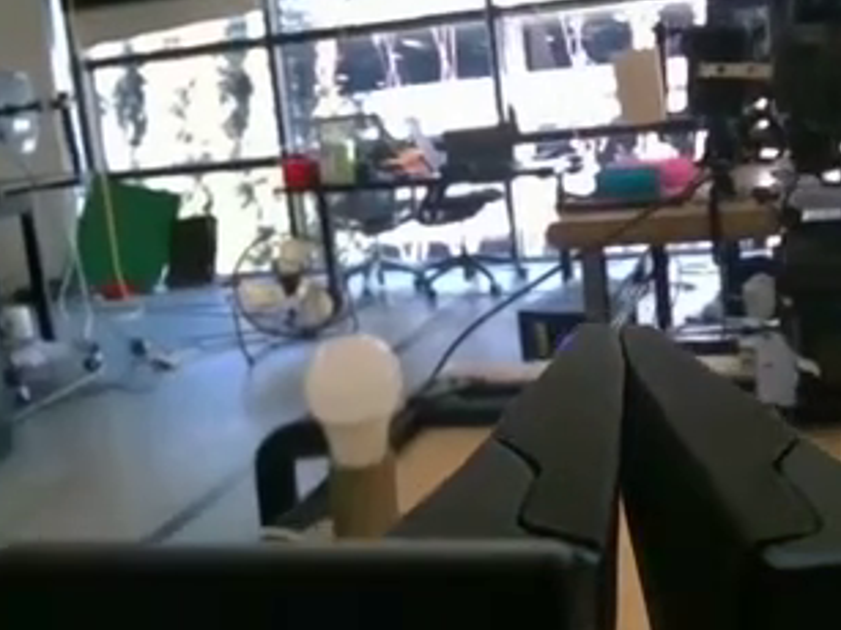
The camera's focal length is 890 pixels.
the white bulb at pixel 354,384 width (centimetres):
5.4
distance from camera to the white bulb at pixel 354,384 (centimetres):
51.5
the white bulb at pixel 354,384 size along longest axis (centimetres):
7.7
